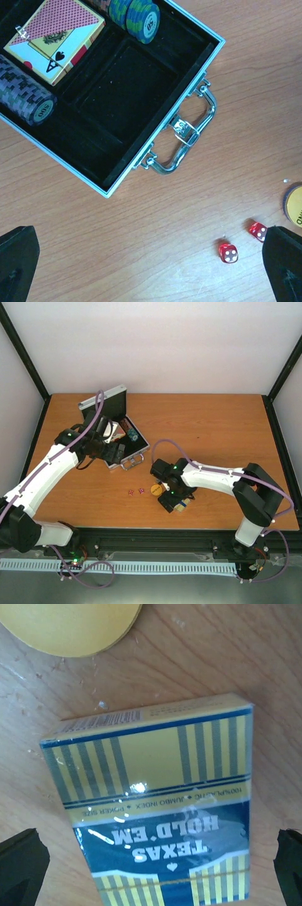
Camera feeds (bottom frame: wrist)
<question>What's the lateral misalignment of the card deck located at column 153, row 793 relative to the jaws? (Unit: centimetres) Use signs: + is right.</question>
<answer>-0.2</answer>
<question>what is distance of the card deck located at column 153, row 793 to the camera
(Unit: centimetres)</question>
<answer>8.3</answer>
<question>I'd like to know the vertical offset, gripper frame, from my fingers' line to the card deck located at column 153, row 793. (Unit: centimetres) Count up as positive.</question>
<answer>2.4</answer>
